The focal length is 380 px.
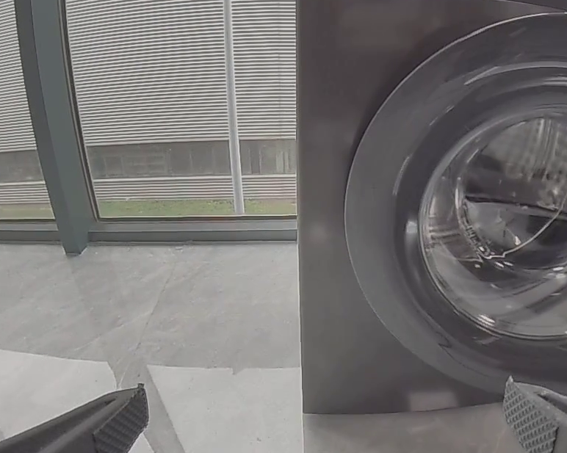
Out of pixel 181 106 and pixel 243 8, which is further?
pixel 181 106

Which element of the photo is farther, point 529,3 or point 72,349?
point 72,349

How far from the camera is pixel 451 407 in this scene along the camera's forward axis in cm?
67.4

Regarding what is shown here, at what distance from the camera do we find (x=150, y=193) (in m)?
1.32

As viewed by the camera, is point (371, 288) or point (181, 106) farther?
point (181, 106)

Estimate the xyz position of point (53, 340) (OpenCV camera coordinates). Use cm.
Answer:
(-59.0, 29.6, 89.5)

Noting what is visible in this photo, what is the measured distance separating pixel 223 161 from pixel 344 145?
0.87 meters

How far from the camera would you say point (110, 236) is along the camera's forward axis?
52.17 inches

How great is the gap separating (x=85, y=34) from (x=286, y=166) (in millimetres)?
787

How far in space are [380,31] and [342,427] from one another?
0.67 meters

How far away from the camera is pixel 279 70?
110.4 centimetres

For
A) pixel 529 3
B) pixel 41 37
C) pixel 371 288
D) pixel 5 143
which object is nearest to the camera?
pixel 529 3

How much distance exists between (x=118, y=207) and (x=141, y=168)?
0.620 feet

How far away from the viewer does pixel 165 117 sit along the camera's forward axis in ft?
3.90

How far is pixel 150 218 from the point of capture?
1.36 m

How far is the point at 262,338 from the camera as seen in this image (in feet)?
2.98

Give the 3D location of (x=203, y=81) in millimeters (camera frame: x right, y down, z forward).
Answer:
(-254, -446, 1129)

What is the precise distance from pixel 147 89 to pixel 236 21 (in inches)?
14.05

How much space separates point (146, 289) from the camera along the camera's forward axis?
3.568ft

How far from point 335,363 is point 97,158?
1.09 metres

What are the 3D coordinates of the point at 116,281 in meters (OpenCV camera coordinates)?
(-0.508, 0.171, 1.122)

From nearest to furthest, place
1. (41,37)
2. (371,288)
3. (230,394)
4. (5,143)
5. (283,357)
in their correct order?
(371,288) → (230,394) → (283,357) → (41,37) → (5,143)

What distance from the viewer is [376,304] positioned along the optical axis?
0.51 m
